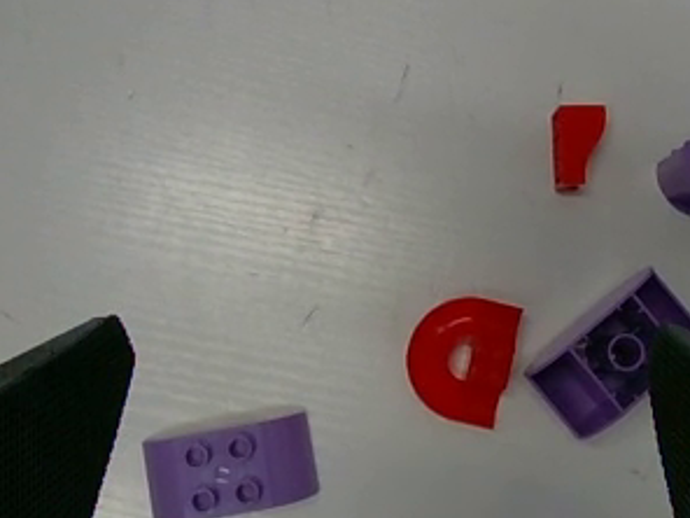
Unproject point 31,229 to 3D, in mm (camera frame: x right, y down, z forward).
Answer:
(-123, -12, 370)

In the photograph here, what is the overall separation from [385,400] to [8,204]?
0.168 m

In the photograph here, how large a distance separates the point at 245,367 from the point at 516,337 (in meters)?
0.106

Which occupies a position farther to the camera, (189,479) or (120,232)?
(120,232)

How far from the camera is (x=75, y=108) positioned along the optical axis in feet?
1.226

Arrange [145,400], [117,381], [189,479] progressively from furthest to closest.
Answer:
[145,400], [189,479], [117,381]

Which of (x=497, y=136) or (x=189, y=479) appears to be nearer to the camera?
(x=189, y=479)

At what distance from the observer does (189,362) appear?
0.361m

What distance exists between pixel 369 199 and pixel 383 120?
0.108ft

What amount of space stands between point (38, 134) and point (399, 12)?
0.153 m

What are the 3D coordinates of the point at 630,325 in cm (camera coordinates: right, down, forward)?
(10.2, 2.4, 32.0)

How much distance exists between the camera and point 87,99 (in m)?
0.374

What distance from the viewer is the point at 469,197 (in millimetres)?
363

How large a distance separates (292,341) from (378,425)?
47 mm

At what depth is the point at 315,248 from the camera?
1.194 ft

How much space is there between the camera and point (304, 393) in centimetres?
35.8

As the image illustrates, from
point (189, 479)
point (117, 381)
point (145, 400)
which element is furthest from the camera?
point (145, 400)

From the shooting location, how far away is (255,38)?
37.3 cm

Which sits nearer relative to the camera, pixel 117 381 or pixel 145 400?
pixel 117 381

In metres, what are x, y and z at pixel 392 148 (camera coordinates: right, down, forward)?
(0.020, -0.045, 0.367)

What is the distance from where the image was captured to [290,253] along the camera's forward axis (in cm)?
36.4

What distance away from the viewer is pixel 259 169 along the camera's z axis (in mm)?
368

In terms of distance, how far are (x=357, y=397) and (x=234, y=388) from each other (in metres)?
0.048
